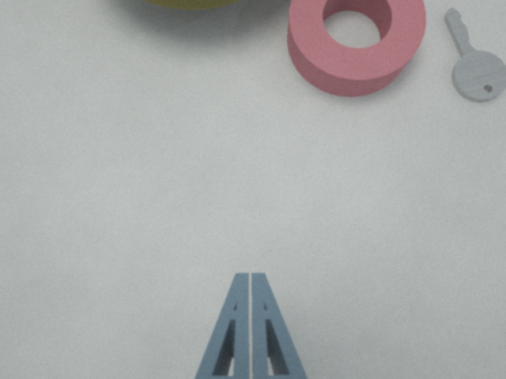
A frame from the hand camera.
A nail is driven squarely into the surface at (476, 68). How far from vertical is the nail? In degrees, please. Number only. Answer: 0
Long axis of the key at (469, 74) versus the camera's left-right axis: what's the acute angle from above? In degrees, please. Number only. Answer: 56
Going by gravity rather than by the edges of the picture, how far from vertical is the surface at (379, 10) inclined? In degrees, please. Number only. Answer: 0
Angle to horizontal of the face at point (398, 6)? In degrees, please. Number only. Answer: 0
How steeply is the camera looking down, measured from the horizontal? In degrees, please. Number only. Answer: 80
